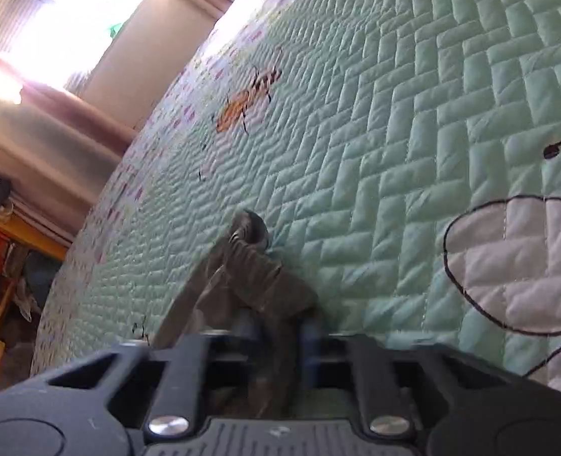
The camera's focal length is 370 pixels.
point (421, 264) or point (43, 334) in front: Point (421, 264)
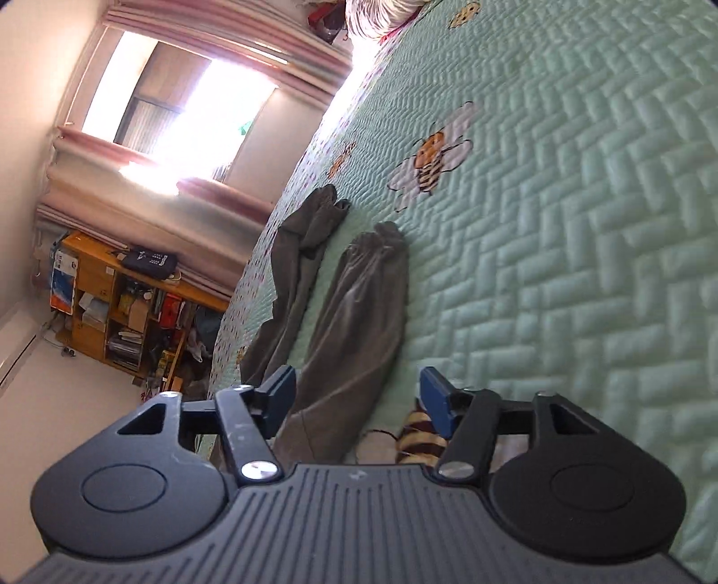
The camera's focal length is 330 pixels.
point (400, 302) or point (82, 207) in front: Point (400, 302)
